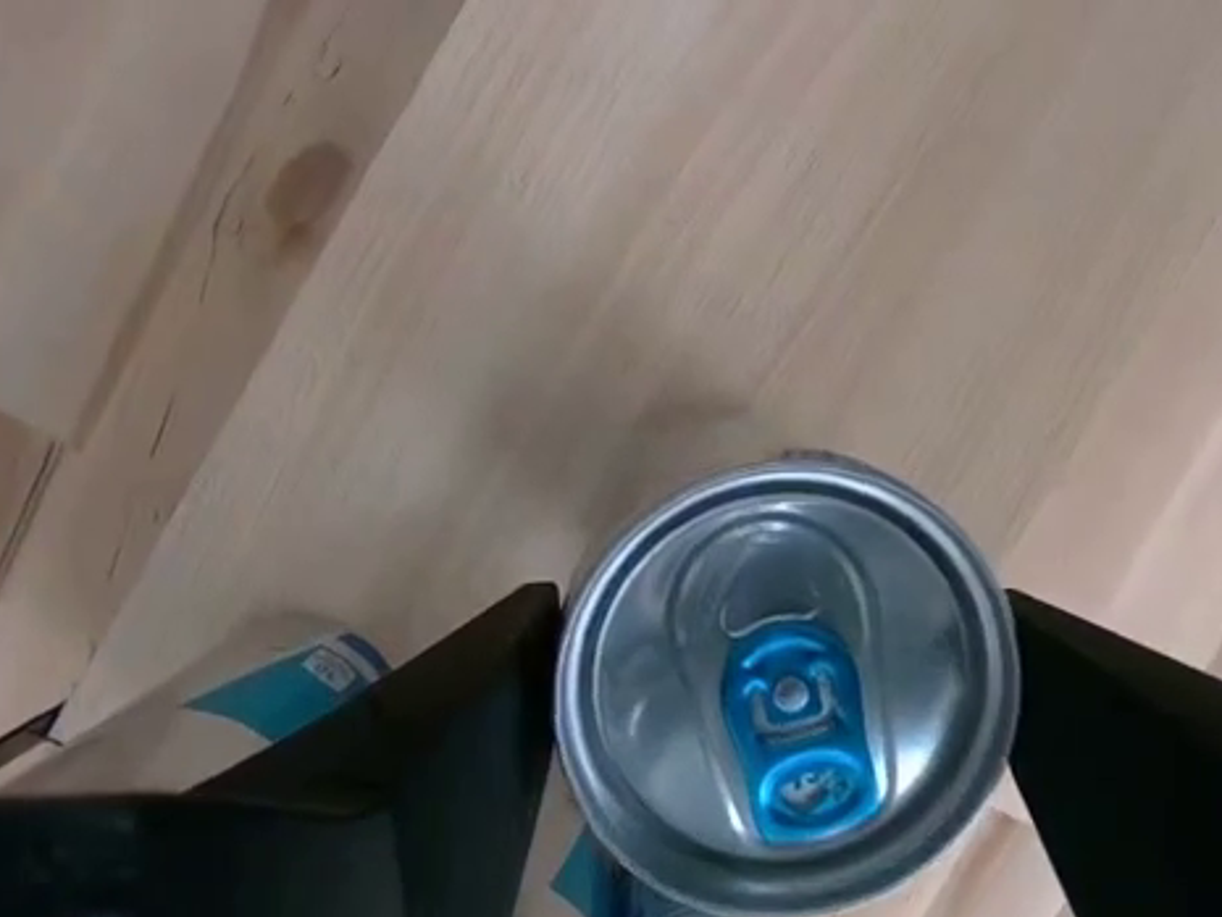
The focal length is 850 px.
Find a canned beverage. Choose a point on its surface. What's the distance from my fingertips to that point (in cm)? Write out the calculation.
Where the fingertips would meet: at (794, 618), depth ≈ 10.9 cm
Canned beverage: at (787, 673), depth ≈ 9.3 cm
Forward = object depth - fingertip depth = 9.3 - 10.9 = -1.6 cm
Right of the fingertips ≈ -0.2 cm
Down from the fingertips ≈ 0.3 cm
Total distance = sqrt(forward^2 + right^2 + down^2) = sqrt((-1.6)^2 + (-0.2)^2 + 0.3^2) = 1.6 cm
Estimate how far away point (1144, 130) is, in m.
0.23
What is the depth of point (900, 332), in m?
0.23
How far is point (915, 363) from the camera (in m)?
0.23
